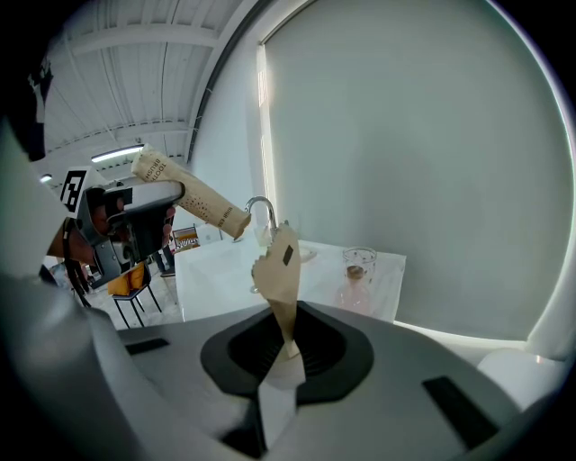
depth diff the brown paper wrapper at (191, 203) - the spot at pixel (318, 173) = -20.1 inches
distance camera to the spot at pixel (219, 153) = 52.1 inches
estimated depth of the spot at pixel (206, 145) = 67.0 inches
